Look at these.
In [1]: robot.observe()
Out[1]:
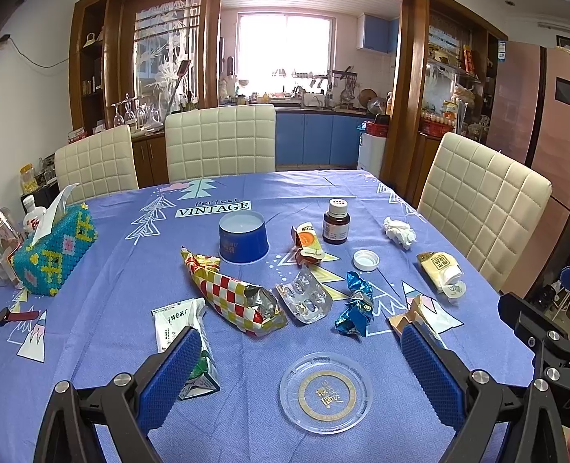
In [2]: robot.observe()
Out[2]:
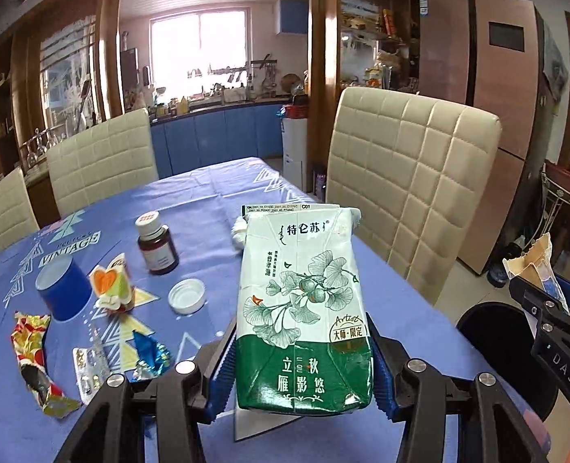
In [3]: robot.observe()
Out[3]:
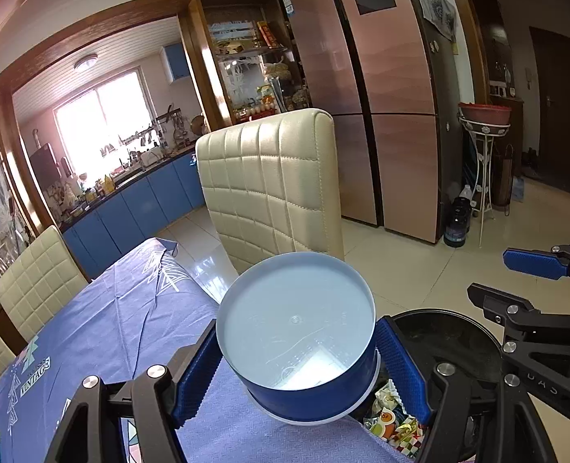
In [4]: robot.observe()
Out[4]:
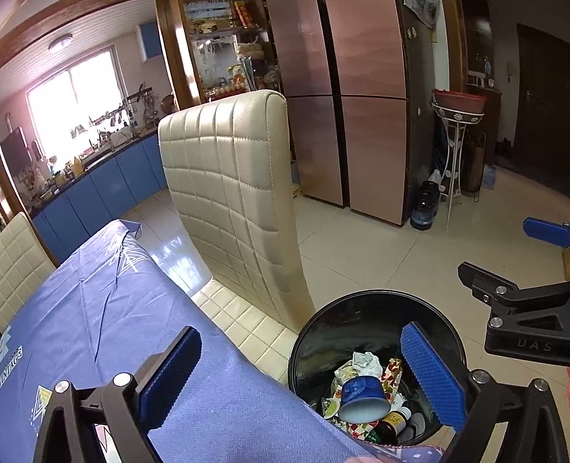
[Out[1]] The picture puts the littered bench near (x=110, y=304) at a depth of 11.6 inches.
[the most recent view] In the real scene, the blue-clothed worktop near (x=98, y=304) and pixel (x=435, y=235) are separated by 63.6 inches, point to point.
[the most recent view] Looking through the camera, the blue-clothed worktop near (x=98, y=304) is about 12.5 inches away.
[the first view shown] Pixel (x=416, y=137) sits 65.8 inches from the camera.
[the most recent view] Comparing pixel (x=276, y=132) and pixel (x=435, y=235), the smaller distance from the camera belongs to pixel (x=276, y=132).
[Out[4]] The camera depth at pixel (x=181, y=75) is 59.4 inches.
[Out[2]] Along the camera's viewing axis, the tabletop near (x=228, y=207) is 16.2 inches out.
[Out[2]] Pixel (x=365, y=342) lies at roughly 3.4 inches from the camera.
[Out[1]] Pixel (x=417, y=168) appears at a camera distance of 69.1 inches.
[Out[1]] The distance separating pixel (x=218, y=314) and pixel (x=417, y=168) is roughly 76.6 inches.
